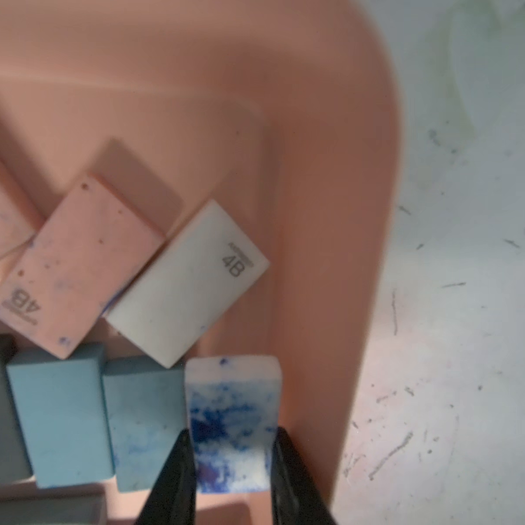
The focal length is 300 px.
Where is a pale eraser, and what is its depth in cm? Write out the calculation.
Position in the image: (95, 243)
Edges: (23, 334), (127, 203)
Size in pixels = √((127 − 23)² + (334 − 203)²) = 167 px
True size ≈ 4.6 cm
Distance = focal length × true size ÷ size in pixels = 300 × 4.6 ÷ 167 = 8.3 cm
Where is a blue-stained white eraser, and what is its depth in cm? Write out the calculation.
Position in the image: (232, 387)
Edges: (188, 424), (277, 424)
Size in pixels = 277 − 188 = 89 px
True size ≈ 2.5 cm
Distance = focal length × true size ÷ size in pixels = 300 × 2.5 ÷ 89 = 8.4 cm
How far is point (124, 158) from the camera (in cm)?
8.3
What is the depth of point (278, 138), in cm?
8.8
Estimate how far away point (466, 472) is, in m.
0.148
